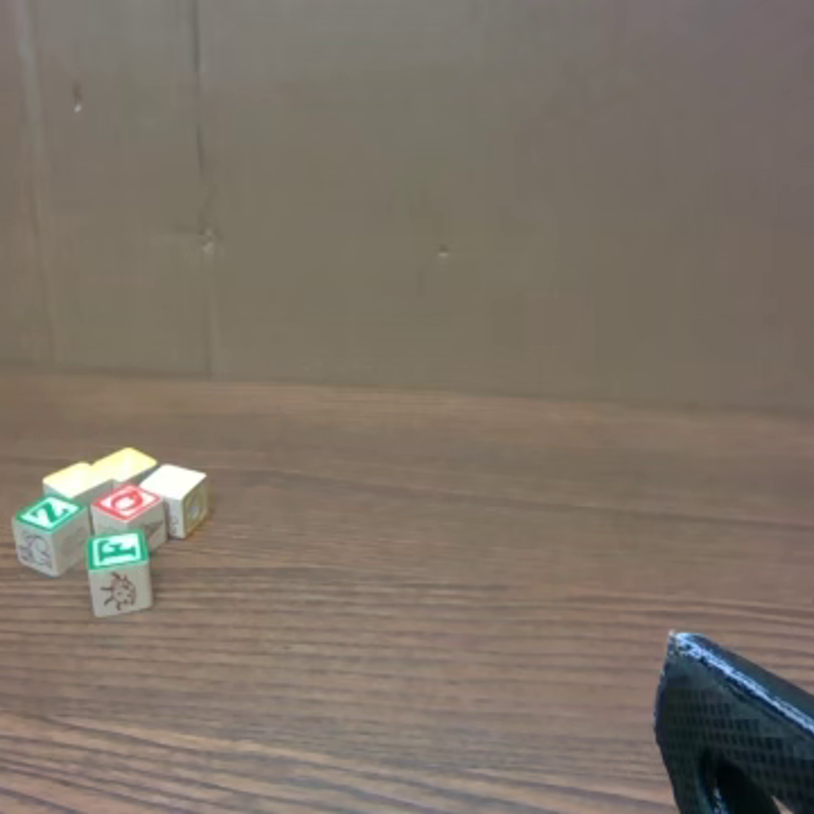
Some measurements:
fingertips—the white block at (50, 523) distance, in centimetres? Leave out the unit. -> 33.0
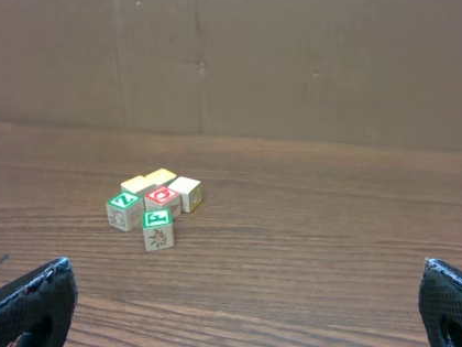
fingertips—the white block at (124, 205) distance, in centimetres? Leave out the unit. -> 33.0
